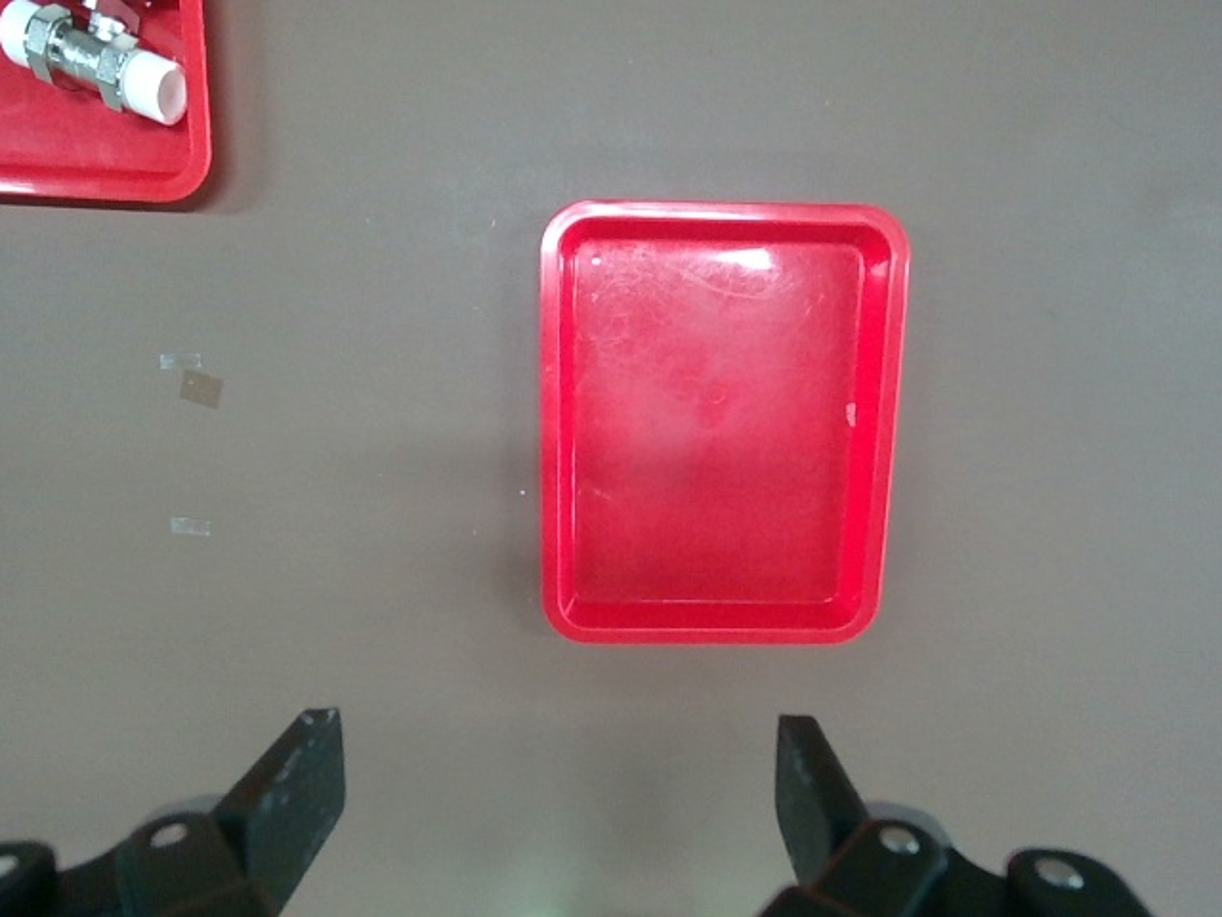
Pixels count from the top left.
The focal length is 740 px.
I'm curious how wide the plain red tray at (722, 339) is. ~263 millimetres.
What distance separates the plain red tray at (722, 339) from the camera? ~562 millimetres.
